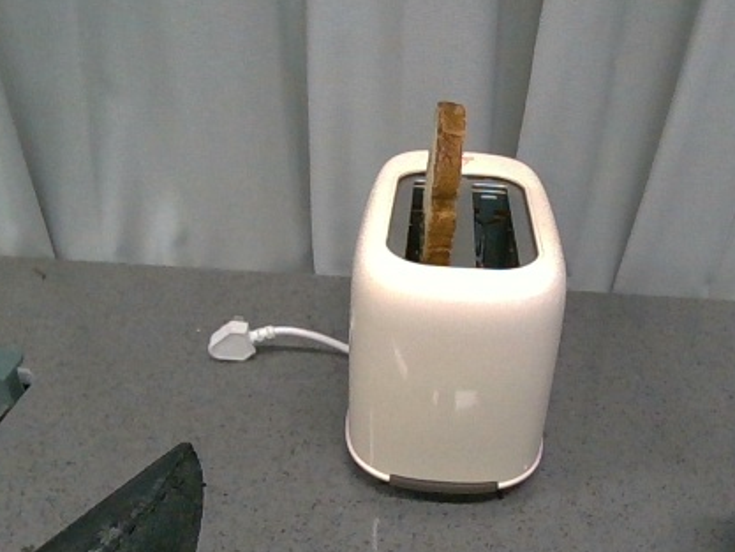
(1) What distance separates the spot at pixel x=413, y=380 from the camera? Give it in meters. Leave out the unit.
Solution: 0.409
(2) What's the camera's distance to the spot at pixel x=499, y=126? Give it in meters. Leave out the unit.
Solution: 0.642
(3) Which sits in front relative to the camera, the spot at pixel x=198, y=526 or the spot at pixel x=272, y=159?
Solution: spot at pixel x=198, y=526
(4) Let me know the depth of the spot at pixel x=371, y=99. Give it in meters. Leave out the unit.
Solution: 0.634
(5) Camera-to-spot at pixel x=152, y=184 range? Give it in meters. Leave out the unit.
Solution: 0.717
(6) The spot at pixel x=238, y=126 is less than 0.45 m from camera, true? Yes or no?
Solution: No.
